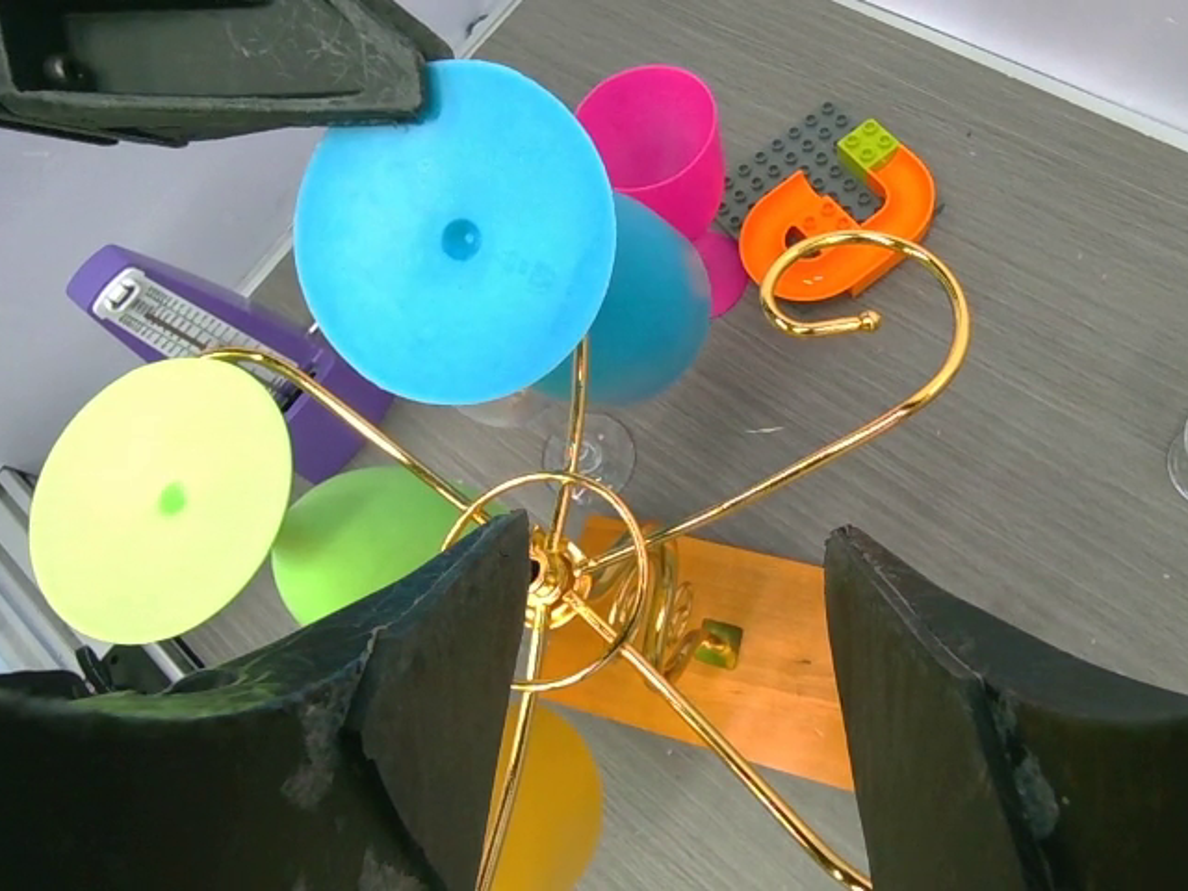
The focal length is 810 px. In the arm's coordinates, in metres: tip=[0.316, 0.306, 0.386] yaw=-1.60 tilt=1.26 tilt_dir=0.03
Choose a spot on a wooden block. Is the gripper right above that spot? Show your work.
Wooden block: at (771, 700)
Spot straight below the gripper: (801, 693)
Error right in the image: about -0.018 m
Error up in the image: about -0.005 m
Image right, in the arm's axes = (cos(yaw), sin(yaw)) = (cos(-1.60), sin(-1.60)) = (-0.029, -1.000)
Image up, in the arm's axes = (-sin(yaw), cos(yaw)) = (1.000, -0.029)
Move = error right * image right + error up * image up = -0.018 * (-0.029, -1.000) + (-0.005) * (1.000, -0.029) = (-0.004, 0.018) m
Goal = tip + move = (0.316, 0.306) + (-0.004, 0.018) = (0.312, 0.324) m
Distance to move = sqrt((-0.004)^2 + 0.018^2) = 0.018 m
Lined up (within 0.02 m)? 0.018 < 0.02, so yes
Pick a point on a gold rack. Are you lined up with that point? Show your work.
Gold rack: at (563, 570)
Spot straight below the gripper: (801, 693)
Error right in the image: about -0.039 m
Error up in the image: about 0.007 m
Image right, in the arm's axes = (cos(yaw), sin(yaw)) = (cos(-1.60), sin(-1.60)) = (-0.029, -1.000)
Image up, in the arm's axes = (-sin(yaw), cos(yaw)) = (1.000, -0.029)
Move = error right * image right + error up * image up = -0.039 * (-0.029, -1.000) + 0.007 * (1.000, -0.029) = (0.008, 0.039) m
Goal = tip + move = (0.316, 0.306) + (0.008, 0.039) = (0.324, 0.345) m
Distance to move = sqrt(0.008^2 + 0.039^2) = 0.040 m
Lined up (within 0.02 m)? 0.040 >= 0.02, so no
